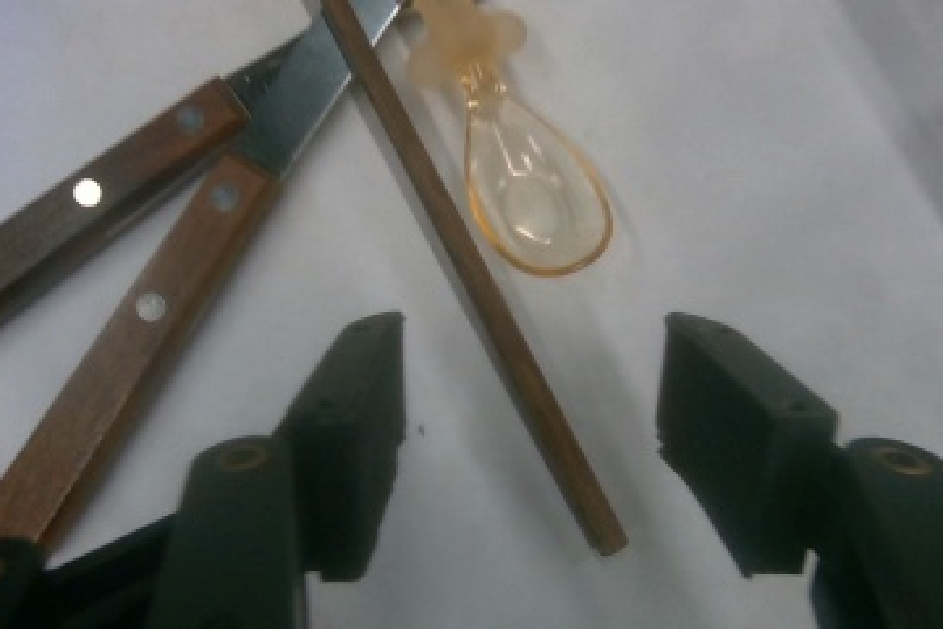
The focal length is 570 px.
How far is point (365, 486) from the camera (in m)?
0.072
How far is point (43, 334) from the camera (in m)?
0.128
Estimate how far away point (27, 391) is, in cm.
12.7
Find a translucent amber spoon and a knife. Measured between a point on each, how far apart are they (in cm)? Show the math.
Translucent amber spoon: at (533, 184), depth ≈ 13.1 cm
Knife: at (32, 504), depth ≈ 11.5 cm
Difference in the image plane ≈ 12.4 cm
Depth difference = 13.1 - 11.5 = 1.6 cm
Distance = √(difference in the image plane² + depth difference²) = √(12.4² + 1.6²) = 12.5 cm
